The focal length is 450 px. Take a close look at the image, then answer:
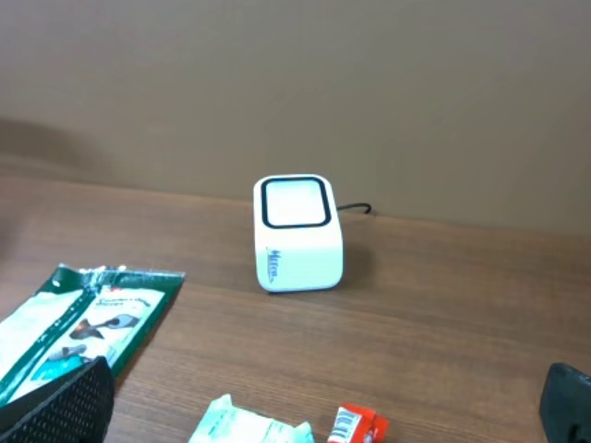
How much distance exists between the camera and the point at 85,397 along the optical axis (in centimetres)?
8.7

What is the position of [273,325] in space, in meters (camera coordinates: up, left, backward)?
(-0.097, 0.019, -0.417)

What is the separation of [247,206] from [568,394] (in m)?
0.61

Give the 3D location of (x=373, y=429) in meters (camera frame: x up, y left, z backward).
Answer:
(-0.130, -0.049, -0.273)

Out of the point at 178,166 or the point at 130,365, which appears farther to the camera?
the point at 178,166

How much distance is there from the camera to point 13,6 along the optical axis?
2.225 ft

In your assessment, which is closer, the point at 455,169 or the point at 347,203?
the point at 455,169

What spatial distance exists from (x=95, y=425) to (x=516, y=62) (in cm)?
55.4

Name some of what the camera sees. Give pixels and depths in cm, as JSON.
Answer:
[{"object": "red packet", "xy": [353, 439], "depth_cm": 26.2}]

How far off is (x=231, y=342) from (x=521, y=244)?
0.38 meters

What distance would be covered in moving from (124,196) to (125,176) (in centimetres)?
4.5

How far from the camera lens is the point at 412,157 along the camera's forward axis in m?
0.59

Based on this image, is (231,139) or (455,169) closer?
(455,169)

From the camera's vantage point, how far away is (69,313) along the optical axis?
1.383 ft

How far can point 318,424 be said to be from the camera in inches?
12.29

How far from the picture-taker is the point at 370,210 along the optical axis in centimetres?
64.2

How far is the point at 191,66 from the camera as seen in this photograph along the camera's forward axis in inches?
24.87

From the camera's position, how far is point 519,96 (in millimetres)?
515
